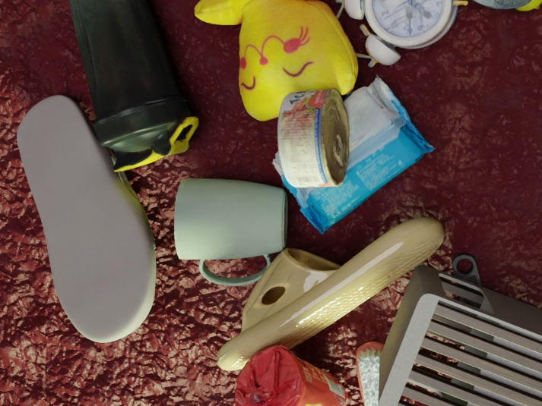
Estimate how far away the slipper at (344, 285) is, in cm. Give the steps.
Edges: (219, 366), (442, 224)
Physical span across the line of sight ≈ 26.2 cm
Span in the image = sqrt((442 - 219)^2 + (366 - 224)^2) = 264 px
Focal length ≈ 700 px
Distance = focal length * physical span / span in the image = 700 * 26.2 / 264 = 69.5 cm
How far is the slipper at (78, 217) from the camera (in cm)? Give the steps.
Edges: (58, 94), (121, 338)
Physical span across the line of sight ≈ 26.8 cm
Span in the image = sqrt((121 - 58)^2 + (338 - 94)^2) = 252 px
Distance = focal length * physical span / span in the image = 700 * 26.8 / 252 = 74.4 cm
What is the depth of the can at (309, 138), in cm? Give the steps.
Edges: (313, 90), (313, 187)
Physical span across the line of sight ≈ 8.5 cm
Span in the image = 187 - 90 = 97 px
Distance = focal length * physical span / span in the image = 700 * 8.5 / 97 = 61.3 cm
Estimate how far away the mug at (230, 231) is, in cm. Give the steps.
Edges: (173, 232), (286, 231)
Physical span across the line of sight ≈ 11.4 cm
Span in the image = sqrt((286 - 173)^2 + (232 - 231)^2) = 113 px
Distance = focal length * physical span / span in the image = 700 * 11.4 / 113 = 70.6 cm
